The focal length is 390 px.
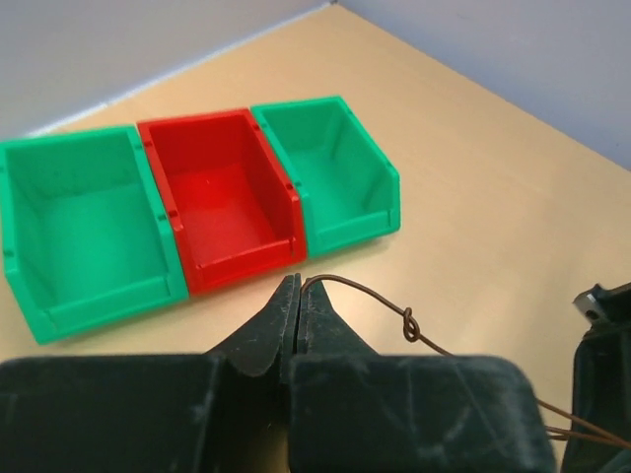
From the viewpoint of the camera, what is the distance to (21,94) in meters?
0.417

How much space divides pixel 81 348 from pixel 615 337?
1.256 ft

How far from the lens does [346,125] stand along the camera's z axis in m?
0.470

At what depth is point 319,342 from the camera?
0.273 feet

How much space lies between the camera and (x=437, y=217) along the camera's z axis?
50.9 cm

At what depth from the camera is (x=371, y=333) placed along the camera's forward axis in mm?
396

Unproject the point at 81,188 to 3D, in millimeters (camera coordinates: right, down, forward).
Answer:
(-252, -57, 407)

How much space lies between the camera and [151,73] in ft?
1.772

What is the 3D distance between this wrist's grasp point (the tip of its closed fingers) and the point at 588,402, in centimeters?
14.4

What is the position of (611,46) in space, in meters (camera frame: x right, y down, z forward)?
(0.464, -0.309, 0.604)

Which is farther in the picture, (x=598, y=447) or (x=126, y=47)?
(x=126, y=47)

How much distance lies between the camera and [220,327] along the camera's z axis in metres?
0.368

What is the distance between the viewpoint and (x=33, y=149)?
0.347 metres

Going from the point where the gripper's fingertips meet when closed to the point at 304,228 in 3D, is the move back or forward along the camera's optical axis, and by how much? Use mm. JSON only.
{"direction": "forward", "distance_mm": 235}

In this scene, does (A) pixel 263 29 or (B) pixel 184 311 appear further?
(A) pixel 263 29

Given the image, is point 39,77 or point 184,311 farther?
point 39,77

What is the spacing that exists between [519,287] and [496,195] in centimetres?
15.1

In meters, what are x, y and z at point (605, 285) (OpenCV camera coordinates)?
(0.378, 0.057, 0.501)

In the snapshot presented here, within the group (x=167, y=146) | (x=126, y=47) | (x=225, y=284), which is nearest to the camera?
(x=225, y=284)

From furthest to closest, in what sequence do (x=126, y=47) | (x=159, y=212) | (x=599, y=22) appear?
(x=599, y=22) > (x=126, y=47) > (x=159, y=212)

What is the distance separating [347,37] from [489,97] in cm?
28.9

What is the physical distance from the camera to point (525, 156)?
2.066 feet

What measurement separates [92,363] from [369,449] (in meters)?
0.024

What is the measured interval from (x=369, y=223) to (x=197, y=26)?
15.58 inches

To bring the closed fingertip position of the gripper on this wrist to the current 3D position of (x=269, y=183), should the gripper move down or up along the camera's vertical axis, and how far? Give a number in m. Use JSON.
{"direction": "up", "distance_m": 0.078}

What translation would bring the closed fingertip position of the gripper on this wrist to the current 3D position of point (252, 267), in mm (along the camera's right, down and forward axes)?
(-57, 8, 224)

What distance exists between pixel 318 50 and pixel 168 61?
266 millimetres
